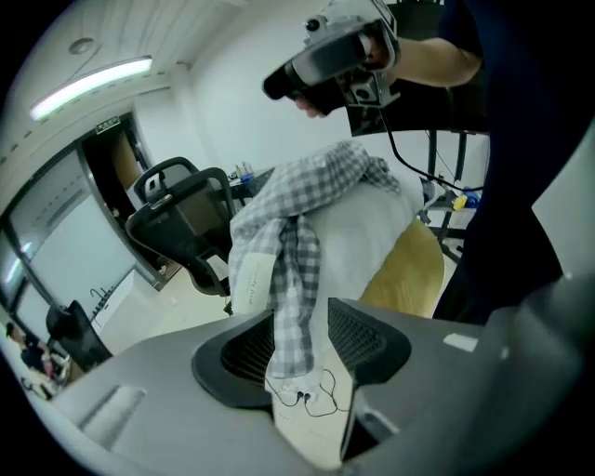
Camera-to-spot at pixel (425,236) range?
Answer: ~33.9cm
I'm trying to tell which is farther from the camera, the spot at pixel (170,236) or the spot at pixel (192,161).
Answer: The spot at pixel (192,161)
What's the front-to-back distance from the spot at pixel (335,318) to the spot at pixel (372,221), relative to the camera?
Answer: ~12.6cm
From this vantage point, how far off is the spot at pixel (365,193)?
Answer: ~25.8cm
